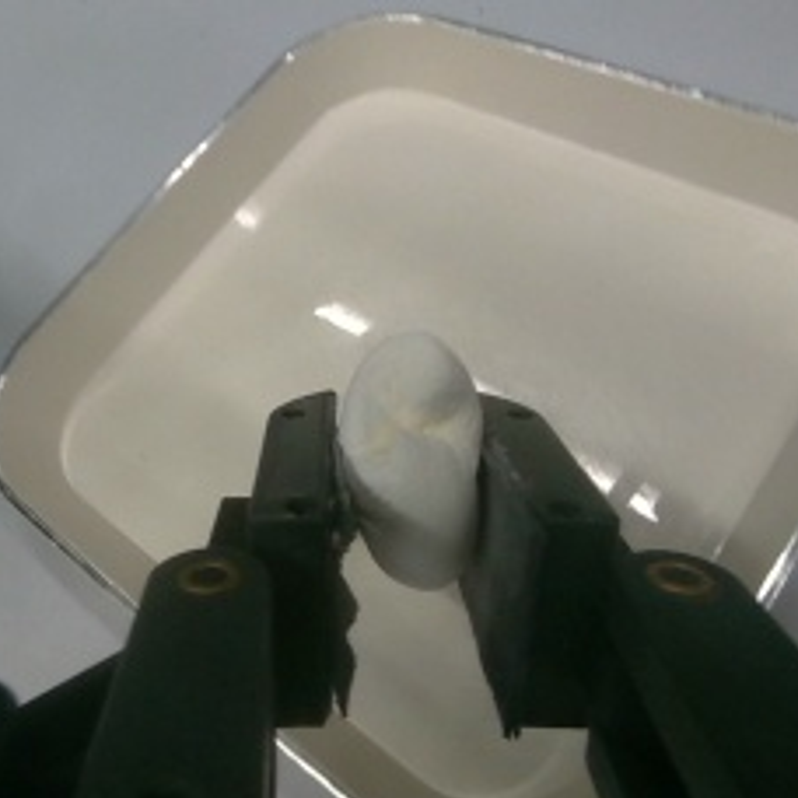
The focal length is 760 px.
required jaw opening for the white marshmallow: 0.6 inches
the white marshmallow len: 1.2 inches
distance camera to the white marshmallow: 3.4 inches
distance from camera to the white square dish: 6.7 inches
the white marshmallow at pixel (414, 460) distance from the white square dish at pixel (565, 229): 4.2 inches
